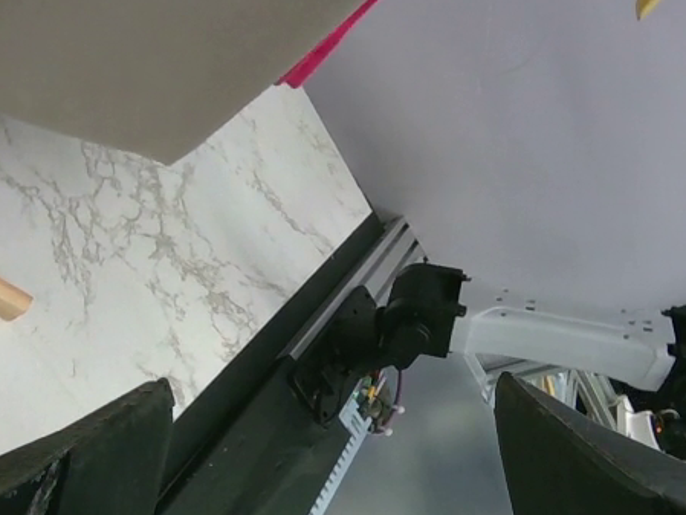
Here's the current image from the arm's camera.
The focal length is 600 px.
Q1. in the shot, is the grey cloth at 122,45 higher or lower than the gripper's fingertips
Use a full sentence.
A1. The grey cloth at 122,45 is higher in the shot.

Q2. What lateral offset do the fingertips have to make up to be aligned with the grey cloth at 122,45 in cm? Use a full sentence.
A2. Taken left-right from the claw, the grey cloth at 122,45 is located 10.8cm left.

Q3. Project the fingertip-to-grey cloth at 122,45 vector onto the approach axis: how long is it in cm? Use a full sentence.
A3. The approach depth from the fingertips to the grey cloth at 122,45 is about 22.0cm.

